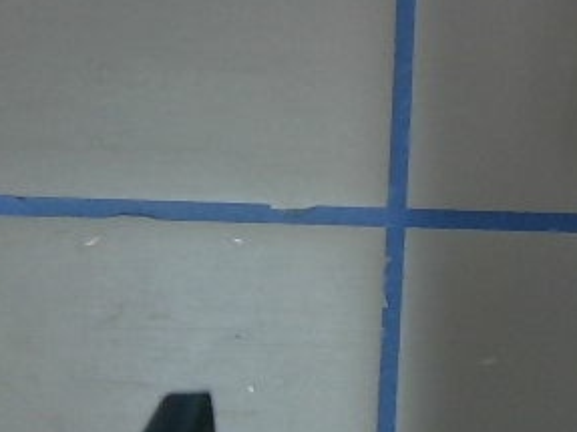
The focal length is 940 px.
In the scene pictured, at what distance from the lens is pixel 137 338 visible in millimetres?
500

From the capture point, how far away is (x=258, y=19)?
46.9 centimetres

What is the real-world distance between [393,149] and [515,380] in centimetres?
13.5

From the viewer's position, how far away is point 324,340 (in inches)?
19.20

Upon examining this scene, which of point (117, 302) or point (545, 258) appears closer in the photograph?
point (545, 258)

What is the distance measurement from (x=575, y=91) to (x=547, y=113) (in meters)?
0.018

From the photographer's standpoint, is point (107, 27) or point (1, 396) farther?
point (1, 396)

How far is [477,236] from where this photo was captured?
47.0 cm

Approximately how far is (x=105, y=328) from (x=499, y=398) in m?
0.205

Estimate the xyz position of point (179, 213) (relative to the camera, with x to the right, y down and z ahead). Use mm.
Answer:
(-54, -1, 488)

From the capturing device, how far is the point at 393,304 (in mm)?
480

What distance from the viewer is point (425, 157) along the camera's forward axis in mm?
467

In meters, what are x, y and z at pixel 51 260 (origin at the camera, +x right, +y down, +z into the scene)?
(-0.118, 0.022, 0.500)

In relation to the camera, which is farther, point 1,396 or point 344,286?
point 1,396

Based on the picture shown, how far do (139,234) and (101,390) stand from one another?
0.085 metres

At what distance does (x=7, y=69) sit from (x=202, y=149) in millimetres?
104

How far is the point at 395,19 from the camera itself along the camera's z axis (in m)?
0.459

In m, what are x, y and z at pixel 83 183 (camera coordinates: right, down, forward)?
(-0.102, -0.016, 0.492)

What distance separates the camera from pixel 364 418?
49.1cm

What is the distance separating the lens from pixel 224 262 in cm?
48.9

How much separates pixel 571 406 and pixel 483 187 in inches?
4.87
